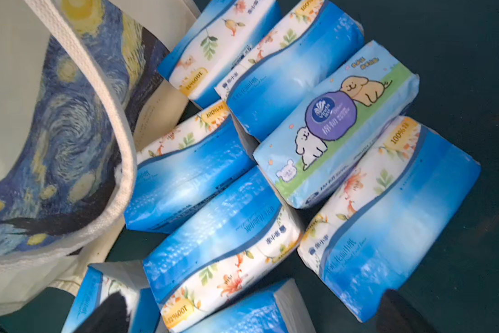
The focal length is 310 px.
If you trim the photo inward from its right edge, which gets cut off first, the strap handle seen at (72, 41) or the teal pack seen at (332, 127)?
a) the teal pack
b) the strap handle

a

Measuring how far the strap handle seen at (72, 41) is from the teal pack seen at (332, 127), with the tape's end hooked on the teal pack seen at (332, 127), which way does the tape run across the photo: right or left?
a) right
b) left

b

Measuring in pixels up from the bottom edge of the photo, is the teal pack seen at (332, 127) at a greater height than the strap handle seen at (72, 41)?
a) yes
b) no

b

